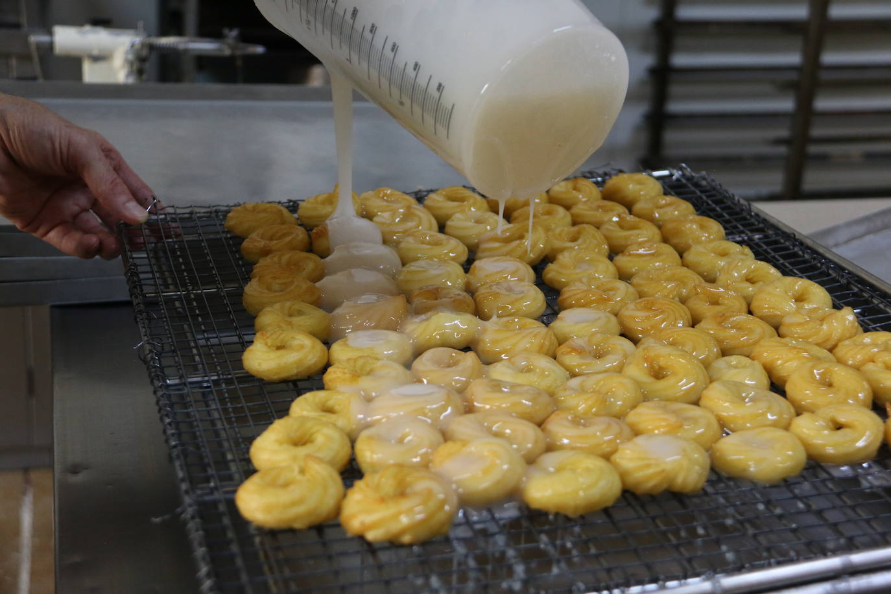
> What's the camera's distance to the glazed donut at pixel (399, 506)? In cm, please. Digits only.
70.9
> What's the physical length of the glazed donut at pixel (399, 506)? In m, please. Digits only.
0.060
